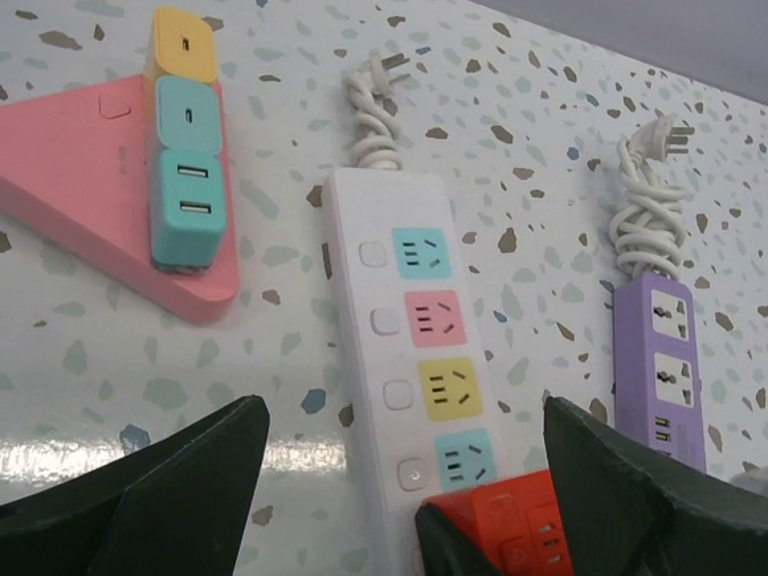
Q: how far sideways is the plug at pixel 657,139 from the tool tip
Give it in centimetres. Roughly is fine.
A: 19 right
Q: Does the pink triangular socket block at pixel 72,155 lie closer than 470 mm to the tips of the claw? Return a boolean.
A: True
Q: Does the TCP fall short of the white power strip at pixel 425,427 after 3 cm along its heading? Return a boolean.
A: True
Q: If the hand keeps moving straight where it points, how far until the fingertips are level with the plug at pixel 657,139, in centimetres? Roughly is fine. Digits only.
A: 29
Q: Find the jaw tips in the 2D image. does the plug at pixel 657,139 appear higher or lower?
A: Higher
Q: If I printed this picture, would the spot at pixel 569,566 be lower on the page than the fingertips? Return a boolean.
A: True
